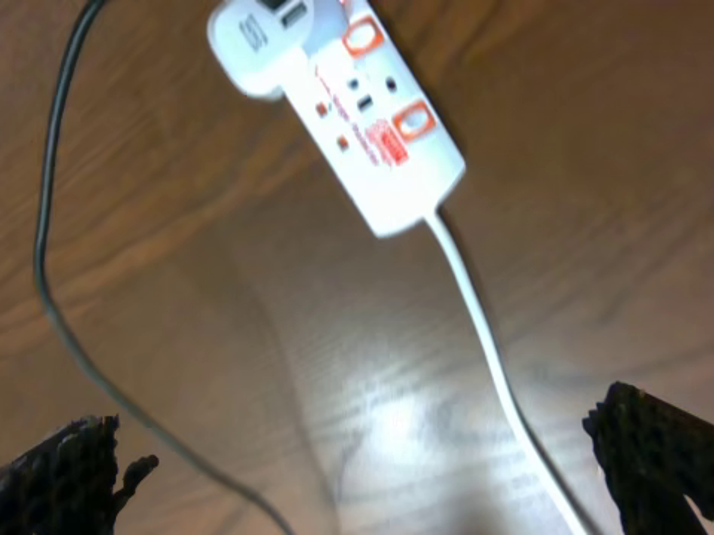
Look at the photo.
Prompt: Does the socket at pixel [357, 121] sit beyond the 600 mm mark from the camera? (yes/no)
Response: no

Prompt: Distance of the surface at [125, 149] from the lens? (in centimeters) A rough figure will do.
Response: ~32 cm

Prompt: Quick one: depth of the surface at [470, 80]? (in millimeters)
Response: ~281 mm

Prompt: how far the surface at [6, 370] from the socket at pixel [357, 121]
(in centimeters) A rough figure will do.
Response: ~34 cm

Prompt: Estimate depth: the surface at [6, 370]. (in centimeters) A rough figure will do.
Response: ~37 cm

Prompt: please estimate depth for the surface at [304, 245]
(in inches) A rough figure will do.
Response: ~12 in

